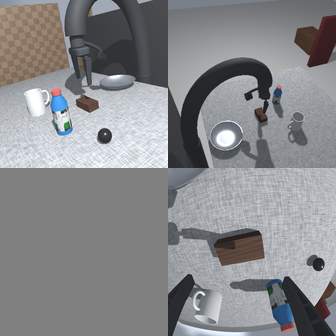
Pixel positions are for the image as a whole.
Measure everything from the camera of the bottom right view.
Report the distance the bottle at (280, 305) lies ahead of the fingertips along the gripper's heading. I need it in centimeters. ~2.5 cm
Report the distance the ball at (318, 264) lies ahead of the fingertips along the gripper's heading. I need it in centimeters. ~8.2 cm
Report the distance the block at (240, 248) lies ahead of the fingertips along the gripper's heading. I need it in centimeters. ~8.1 cm
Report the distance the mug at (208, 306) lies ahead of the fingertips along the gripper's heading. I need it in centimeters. ~4.9 cm
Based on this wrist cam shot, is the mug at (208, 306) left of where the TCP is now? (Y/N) Y
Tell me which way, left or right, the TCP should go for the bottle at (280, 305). right
